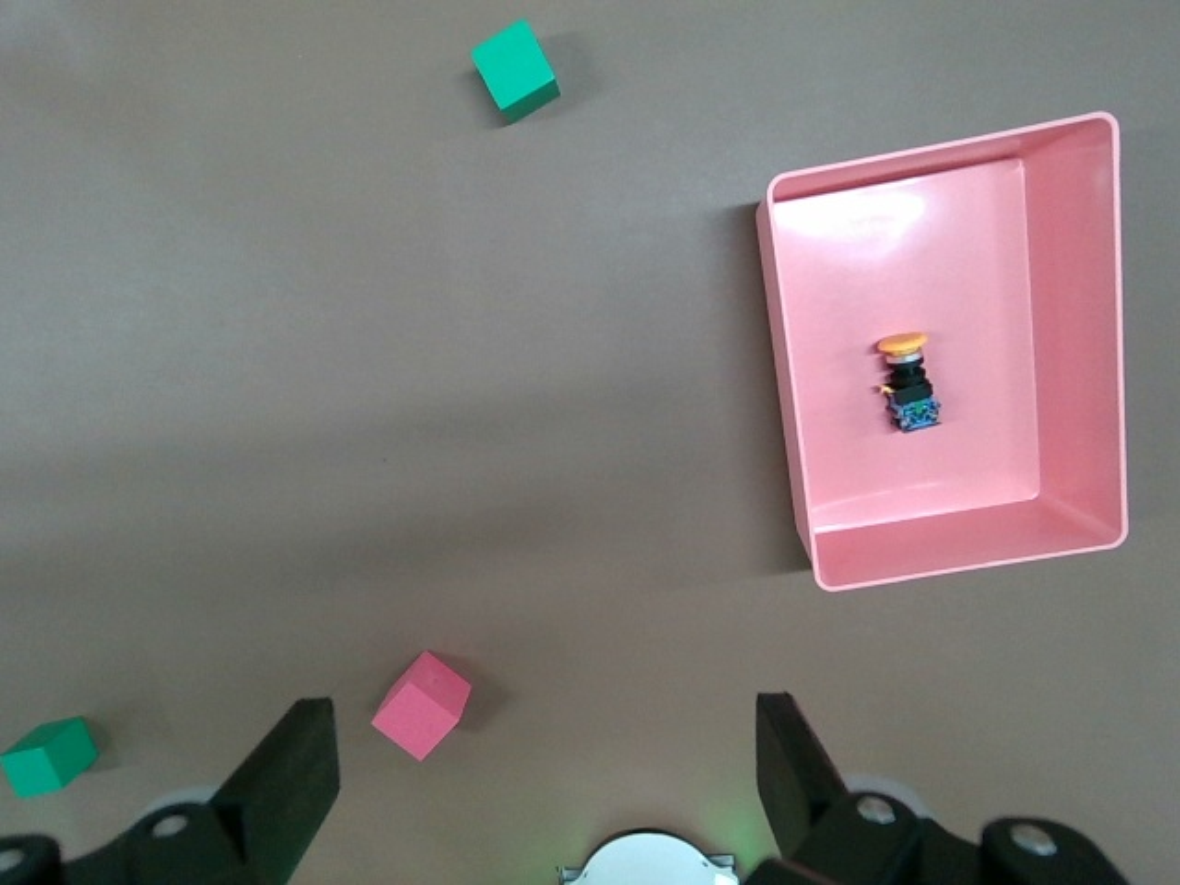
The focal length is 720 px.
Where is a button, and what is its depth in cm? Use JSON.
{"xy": [904, 382], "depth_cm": 59.7}
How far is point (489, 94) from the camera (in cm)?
58.7
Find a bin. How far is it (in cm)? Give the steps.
Pixel: (786, 371)
Opposite edges: (933, 145), (987, 566)
Apparent size = sqrt((987 - 933)^2 + (566 - 145)^2) = 424 px
Physical size ≈ 32.8 cm
Distance = focal length * physical size / apparent size = 720 * 32.8 / 424 = 55.7 cm
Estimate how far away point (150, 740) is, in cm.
73.8
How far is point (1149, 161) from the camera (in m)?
0.574
